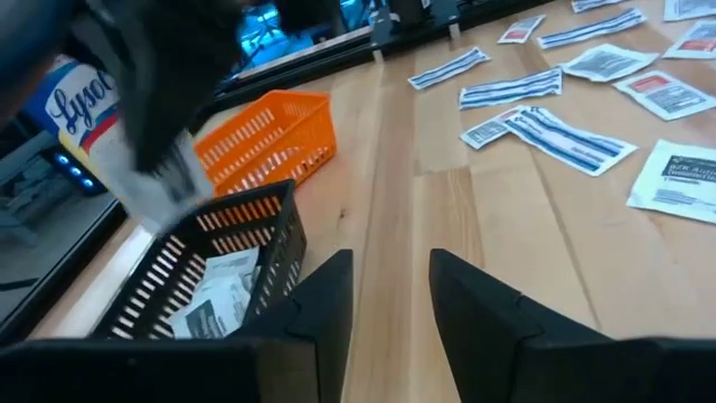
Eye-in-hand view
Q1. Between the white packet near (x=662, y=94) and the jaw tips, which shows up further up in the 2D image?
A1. The white packet near (x=662, y=94)

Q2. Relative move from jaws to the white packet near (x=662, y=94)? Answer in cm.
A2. Right: 20.7 cm; up: 4.2 cm; forward: 17.4 cm

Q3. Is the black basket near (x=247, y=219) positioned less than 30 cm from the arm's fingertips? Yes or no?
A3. Yes

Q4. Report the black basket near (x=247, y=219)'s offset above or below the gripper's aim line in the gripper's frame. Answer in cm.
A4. Down: 4.9 cm

